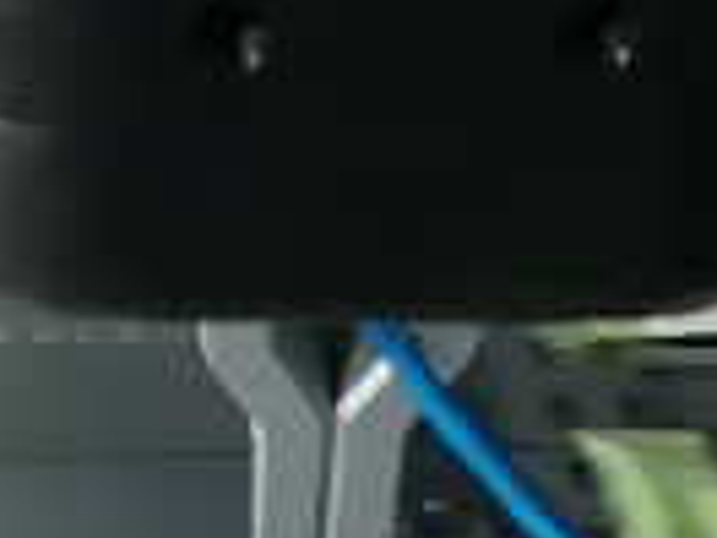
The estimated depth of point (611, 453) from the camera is 630 millimetres.
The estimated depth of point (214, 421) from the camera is 592 millimetres.
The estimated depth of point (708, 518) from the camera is 620 millimetres.
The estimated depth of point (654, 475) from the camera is 627 millimetres.
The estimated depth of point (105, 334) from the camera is 606 millimetres.
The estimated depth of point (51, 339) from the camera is 598 millimetres.
